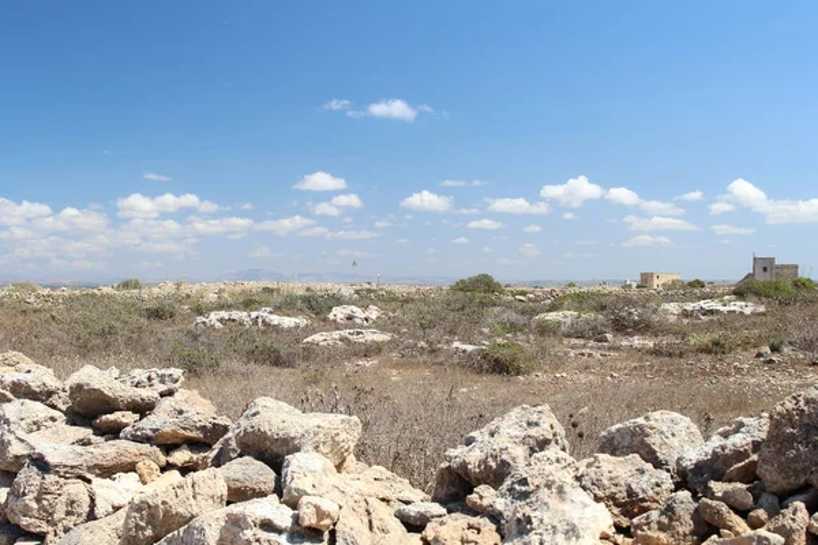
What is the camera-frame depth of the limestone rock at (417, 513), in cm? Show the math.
Edges: (394, 514), (447, 514)
Physical span parallel to the image plane ≈ 30.1 cm
Apparent span = 447 − 394 = 53 px
Focal length ≈ 630 px
Depth = focal length × physical span ÷ apparent span = 630 × 30.1 ÷ 53 = 357.8 cm
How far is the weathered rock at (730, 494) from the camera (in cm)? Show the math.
Edges: (705, 495), (753, 497)
Physical span parallel to the image plane ≈ 23.4 cm
Apparent span = √((753 − 705)² + (497 − 495)²) = 48 px
Depth = focal length × physical span ÷ apparent span = 630 × 23.4 ÷ 48 = 307.1 cm
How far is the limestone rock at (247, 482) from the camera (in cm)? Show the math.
Edges: (225, 483), (274, 472)
Physical span parallel to the image plane ≈ 31.4 cm
Apparent span = √((274 − 225)² + (483 − 472)²) = 50 px
Depth = focal length × physical span ÷ apparent span = 630 × 31.4 ÷ 50 = 395.6 cm
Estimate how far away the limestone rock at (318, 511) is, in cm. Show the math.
Edges: (297, 513), (340, 513)
Physical span parallel to the image plane ≈ 22.2 cm
Apparent span = 340 − 297 = 43 px
Depth = focal length × physical span ÷ apparent span = 630 × 22.2 ÷ 43 = 325.3 cm
